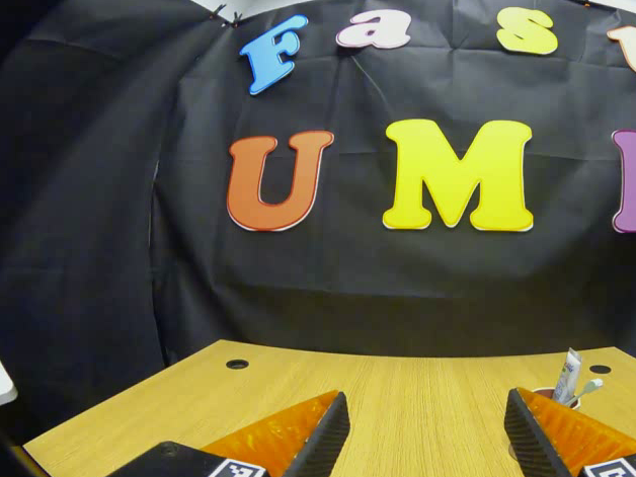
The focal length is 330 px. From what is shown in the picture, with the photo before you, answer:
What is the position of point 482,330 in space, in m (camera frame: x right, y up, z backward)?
(0.285, -0.188, -0.498)

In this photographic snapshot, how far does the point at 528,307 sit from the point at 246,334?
0.569 metres

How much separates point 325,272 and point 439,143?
326 millimetres

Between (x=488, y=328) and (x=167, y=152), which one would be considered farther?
(x=167, y=152)

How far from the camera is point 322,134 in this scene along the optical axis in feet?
1.874

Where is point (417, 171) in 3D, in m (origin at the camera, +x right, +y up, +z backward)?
(0.162, 0.131, -0.520)

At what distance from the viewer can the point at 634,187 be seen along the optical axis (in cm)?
37.1

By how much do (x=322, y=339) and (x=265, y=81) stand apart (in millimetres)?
606

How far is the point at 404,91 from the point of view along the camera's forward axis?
0.514 meters

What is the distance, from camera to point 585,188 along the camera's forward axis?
42.0 cm

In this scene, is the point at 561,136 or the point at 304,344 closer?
the point at 561,136

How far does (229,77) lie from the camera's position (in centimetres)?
64.8

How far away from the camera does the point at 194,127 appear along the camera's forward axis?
64.4cm

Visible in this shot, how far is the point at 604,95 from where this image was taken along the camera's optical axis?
37.5 centimetres

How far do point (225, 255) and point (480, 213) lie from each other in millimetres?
503

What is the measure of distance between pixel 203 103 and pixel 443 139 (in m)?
0.523

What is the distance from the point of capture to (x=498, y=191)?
0.475 meters

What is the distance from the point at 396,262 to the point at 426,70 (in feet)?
1.337

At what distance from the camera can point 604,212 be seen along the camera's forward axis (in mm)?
406

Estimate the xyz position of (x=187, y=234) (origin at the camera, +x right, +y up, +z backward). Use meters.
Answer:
(-0.294, 0.016, -0.683)
